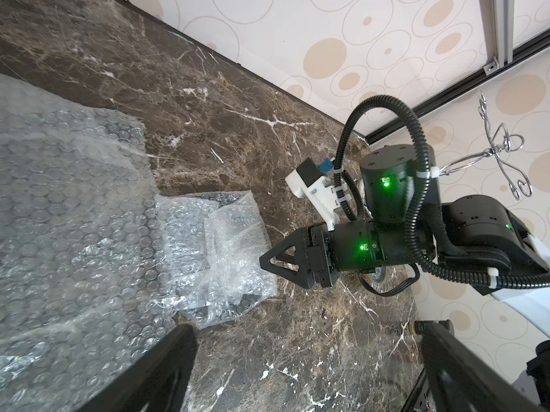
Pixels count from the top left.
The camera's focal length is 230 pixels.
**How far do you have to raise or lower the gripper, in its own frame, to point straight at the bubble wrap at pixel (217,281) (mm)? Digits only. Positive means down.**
104

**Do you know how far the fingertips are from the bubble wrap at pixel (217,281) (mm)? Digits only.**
201

